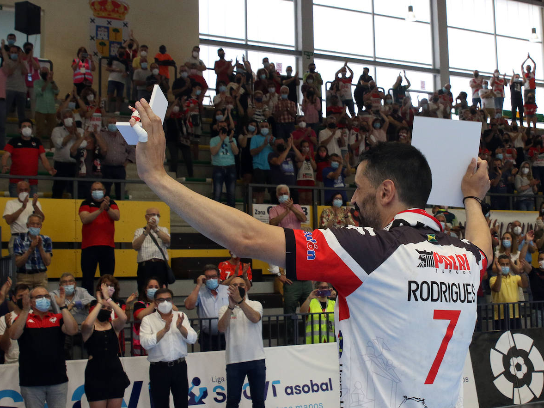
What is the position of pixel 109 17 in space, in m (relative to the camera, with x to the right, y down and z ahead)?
(-5.16, -5.94, 19.38)

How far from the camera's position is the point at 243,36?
73.5 feet

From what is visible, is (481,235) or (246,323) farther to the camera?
(246,323)

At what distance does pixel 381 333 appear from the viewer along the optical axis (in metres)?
1.99

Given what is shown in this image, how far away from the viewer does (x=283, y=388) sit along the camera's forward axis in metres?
9.39

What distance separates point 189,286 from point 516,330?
6.01 meters

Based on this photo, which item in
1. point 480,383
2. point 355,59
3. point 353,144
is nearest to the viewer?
point 480,383

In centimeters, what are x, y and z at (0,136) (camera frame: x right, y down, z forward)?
(-586, -146, 1323)

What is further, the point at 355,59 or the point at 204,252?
the point at 355,59

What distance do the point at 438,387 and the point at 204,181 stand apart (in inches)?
505

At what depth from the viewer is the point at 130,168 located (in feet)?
50.1

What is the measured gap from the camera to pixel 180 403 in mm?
8109

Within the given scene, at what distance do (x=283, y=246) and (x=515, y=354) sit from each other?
9.73m

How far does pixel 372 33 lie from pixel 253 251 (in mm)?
24376

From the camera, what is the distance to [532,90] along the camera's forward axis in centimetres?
2330

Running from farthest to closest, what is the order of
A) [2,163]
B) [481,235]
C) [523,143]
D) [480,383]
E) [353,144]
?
[523,143] → [353,144] → [2,163] → [480,383] → [481,235]

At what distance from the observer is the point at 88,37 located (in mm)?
19203

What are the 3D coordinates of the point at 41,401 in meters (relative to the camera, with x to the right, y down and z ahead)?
(-2.85, 2.44, 7.56)

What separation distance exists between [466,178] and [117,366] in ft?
20.7

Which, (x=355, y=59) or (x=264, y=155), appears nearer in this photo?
(x=264, y=155)

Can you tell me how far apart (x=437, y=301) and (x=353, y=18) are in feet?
78.5

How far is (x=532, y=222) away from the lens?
16.1 meters

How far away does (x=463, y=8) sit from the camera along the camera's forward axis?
87.6 ft
